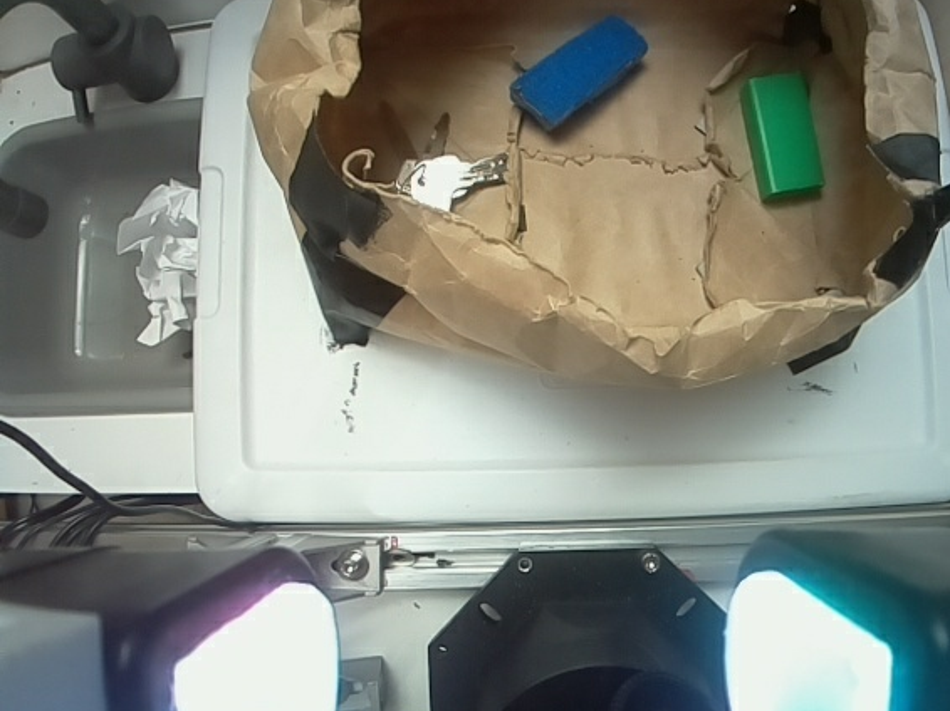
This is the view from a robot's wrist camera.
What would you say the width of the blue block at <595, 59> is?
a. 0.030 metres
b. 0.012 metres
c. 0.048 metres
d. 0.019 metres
a
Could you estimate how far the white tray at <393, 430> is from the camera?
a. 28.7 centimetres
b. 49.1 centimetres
a
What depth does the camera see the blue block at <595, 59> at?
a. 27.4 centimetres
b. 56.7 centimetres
a
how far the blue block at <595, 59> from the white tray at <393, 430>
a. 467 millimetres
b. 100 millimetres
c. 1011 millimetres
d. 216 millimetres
d
